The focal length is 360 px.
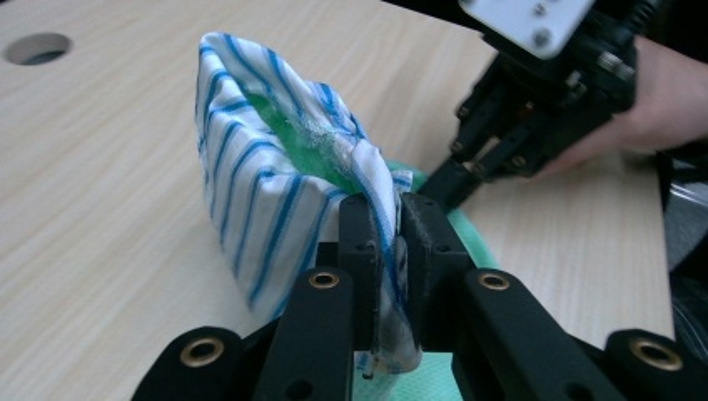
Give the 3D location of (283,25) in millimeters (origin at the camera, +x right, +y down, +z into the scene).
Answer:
(-72, -177, 365)

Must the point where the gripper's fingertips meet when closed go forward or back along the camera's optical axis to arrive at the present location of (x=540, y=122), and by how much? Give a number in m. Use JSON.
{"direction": "forward", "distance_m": 0.080}

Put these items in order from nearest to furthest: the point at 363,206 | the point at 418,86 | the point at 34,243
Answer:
the point at 363,206
the point at 34,243
the point at 418,86

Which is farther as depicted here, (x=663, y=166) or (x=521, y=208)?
(x=663, y=166)

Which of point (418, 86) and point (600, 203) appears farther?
point (418, 86)

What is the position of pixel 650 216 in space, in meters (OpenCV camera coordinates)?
(0.218, 0.011, 0.264)

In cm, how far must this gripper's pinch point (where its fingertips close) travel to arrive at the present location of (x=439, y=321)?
3.9

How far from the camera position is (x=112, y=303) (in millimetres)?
193

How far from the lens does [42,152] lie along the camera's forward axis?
0.25 metres

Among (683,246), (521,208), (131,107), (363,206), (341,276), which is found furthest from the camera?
(683,246)

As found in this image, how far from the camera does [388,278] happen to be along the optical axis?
93 mm

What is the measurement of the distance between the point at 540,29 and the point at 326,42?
245 mm

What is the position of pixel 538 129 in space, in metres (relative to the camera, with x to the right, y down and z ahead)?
(0.099, -0.038, 0.194)

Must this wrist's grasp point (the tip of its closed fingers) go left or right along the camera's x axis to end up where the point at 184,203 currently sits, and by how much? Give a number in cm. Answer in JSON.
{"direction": "left", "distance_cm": 11.9}

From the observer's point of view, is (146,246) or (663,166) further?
(663,166)

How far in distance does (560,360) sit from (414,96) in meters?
0.29

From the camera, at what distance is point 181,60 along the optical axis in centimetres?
31.7

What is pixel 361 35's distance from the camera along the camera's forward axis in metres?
0.37

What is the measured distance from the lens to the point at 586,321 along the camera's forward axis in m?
0.21

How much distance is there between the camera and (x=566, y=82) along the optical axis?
18.2cm

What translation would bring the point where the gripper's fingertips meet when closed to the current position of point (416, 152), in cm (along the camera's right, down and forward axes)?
(3.9, -4.4, 16.6)

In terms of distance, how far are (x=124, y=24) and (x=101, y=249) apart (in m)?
0.25

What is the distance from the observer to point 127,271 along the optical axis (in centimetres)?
20.4

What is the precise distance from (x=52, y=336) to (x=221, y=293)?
0.08 meters

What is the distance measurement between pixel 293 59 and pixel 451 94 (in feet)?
0.49

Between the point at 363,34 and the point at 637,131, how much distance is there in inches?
10.32

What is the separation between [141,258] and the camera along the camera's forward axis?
0.21m
